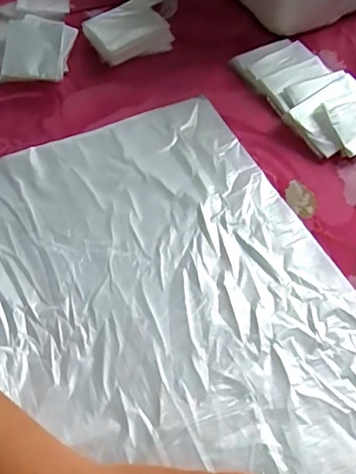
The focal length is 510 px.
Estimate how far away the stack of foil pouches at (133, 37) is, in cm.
60.8
